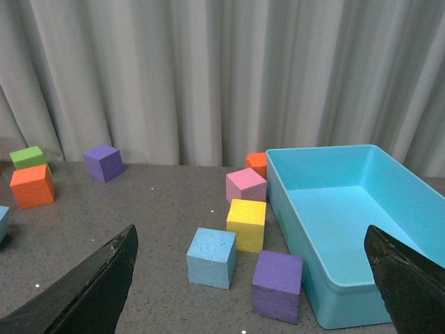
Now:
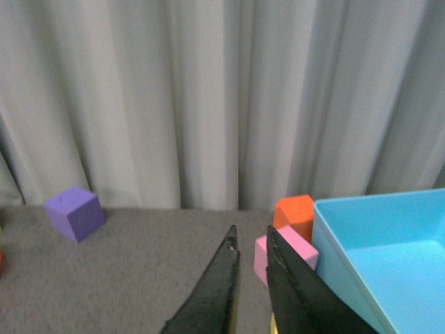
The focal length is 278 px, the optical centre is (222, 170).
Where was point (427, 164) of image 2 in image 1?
[361, 132]
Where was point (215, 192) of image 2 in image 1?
[205, 152]
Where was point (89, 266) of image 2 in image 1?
[113, 194]
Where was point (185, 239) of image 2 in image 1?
[180, 181]
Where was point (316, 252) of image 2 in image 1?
[265, 182]
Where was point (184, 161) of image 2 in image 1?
[182, 128]
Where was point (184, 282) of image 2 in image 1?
[178, 204]
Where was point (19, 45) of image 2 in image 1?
[72, 43]
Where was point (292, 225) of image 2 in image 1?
[253, 168]
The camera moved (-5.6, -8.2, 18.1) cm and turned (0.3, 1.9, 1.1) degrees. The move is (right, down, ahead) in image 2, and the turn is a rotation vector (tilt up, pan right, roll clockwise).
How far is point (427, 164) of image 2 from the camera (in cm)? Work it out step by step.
Match in image 1: (361, 132)
Lens distortion: small
Without the rotation = (361, 132) rotated by (-0.3, -1.9, -1.1) degrees = (349, 132)
Shift in x = 349 - 427 = -78 px
Pixels from centre = 349 - 222 = 127 px
Depth = (focal length * move right - pixels from centre * move ahead) / shift = (278 * (-5.6) - 127 * 18.1) / (-78) = (-1556.8 - 2298.7) / (-78) = -3855.5 / (-78) = 49.4 cm
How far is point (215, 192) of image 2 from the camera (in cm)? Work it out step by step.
Match in image 1: (205, 152)
Lens distortion: small
Without the rotation = (205, 152) rotated by (-0.3, -1.9, -1.1) degrees = (195, 154)
Shift in y = 154 - 192 = -38 px
Pixels from centre = 154 - 170 = -16 px
Depth = (focal length * move down - pixels from centre * move ahead) / shift = (278 * (-8.2) - (-16) * 18.1) / (-38) = (-2279.6 - (-289.6)) / (-38) = -1990 / (-38) = 52.4 cm
